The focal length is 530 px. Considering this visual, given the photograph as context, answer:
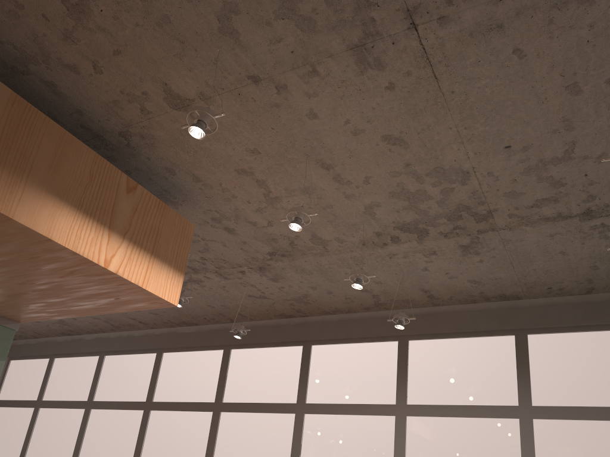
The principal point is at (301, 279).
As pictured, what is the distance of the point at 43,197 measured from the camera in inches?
99.4

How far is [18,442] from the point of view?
698 cm

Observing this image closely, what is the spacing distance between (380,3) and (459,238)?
6.44ft

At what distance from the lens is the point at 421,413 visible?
4523mm

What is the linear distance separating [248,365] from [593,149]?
3945mm

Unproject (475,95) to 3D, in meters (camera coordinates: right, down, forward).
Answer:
(0.80, -0.85, 2.43)

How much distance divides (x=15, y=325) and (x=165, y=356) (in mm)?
2440

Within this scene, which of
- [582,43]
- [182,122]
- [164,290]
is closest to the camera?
[582,43]

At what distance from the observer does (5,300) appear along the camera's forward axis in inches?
139

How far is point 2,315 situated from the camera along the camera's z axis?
153 inches

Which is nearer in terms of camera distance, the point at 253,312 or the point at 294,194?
the point at 294,194

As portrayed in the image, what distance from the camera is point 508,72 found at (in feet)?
7.50

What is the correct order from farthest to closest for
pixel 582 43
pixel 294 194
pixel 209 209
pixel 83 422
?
pixel 83 422 > pixel 209 209 > pixel 294 194 > pixel 582 43

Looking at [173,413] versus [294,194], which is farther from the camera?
[173,413]

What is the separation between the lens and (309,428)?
197 inches

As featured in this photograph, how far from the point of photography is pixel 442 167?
2.95 meters

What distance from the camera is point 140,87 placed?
2626mm

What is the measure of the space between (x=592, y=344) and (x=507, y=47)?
280cm

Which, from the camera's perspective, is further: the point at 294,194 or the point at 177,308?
the point at 177,308

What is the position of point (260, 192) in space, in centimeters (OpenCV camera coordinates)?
(-27, -56, 340)

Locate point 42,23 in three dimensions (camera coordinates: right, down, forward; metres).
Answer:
(-1.14, -1.13, 2.32)

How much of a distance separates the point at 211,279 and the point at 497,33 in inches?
131

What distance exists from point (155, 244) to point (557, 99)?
226 centimetres
